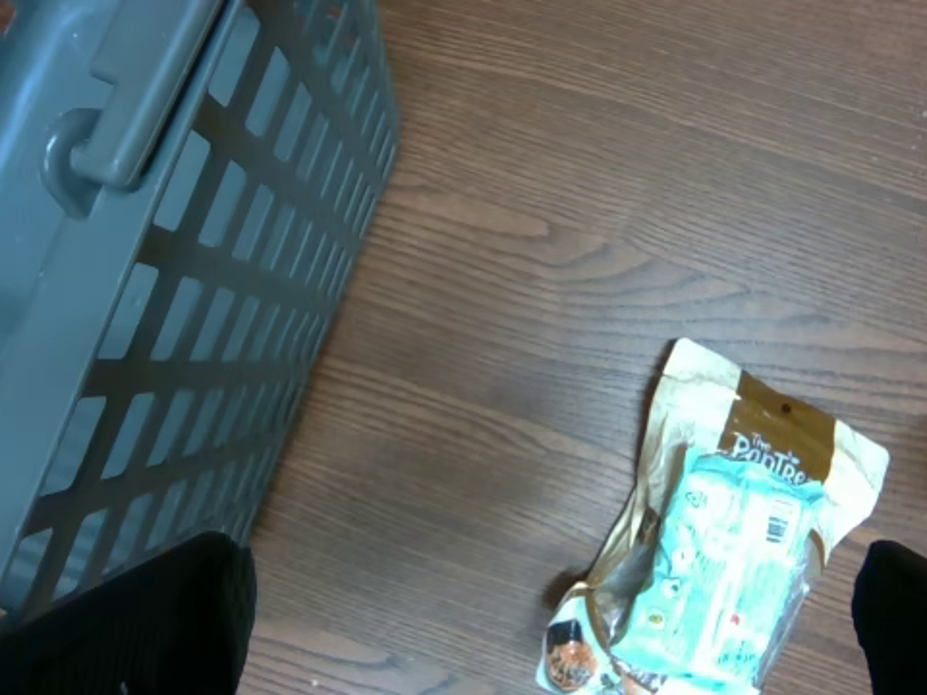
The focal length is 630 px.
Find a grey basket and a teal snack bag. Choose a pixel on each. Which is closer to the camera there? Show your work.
Grey basket: pixel (151, 192), depth ≈ 14.1 cm
Teal snack bag: pixel (761, 473), depth ≈ 34.9 cm
Compare the depths: 14.1 < 34.9
Answer: grey basket
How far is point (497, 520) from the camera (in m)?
0.389
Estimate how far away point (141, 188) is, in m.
0.140
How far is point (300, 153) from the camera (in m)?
0.241
